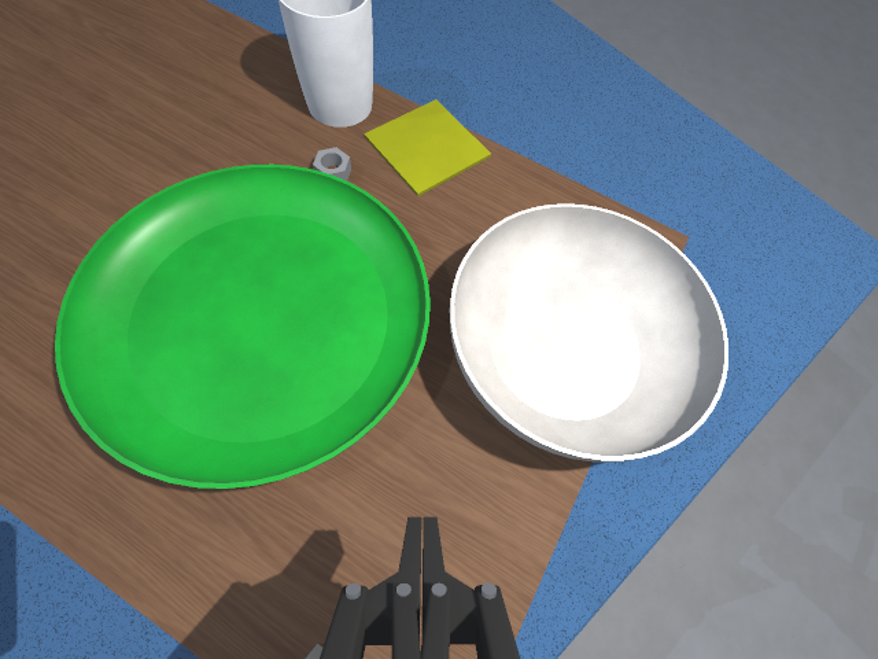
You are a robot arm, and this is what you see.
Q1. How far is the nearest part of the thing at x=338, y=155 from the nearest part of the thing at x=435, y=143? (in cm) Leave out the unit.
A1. 2.9

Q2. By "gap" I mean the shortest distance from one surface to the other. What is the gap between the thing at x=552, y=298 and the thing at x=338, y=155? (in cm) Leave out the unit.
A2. 13.2

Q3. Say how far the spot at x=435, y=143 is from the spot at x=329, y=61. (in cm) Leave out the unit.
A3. 10.2

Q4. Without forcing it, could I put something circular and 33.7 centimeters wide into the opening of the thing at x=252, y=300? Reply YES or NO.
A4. NO

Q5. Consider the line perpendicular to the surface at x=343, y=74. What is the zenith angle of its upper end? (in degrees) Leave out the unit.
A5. 87

